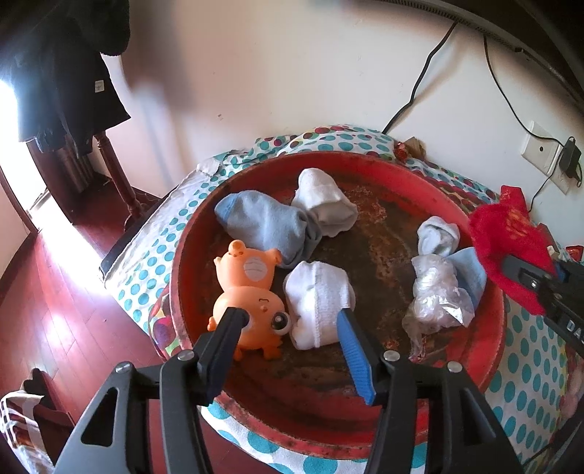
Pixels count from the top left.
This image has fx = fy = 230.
1. Checking: how far is point (266, 140) from point (219, 95)? [inches] Just the number.
8.1
2. Camera-to-point (266, 140) range? [inches] Just the number.
19.5
3. What depth does the camera see point (298, 175) at? [inches] Just the number.
11.1
4. Please report the distance between the lens and point (260, 245). [inches] Just the number.
7.8
5. Distance of point (204, 228) from the lens? [inches] Just the number.
8.2
6. From where this photo was taken, how far away is point (219, 95)? [inches] Just the number.
19.0
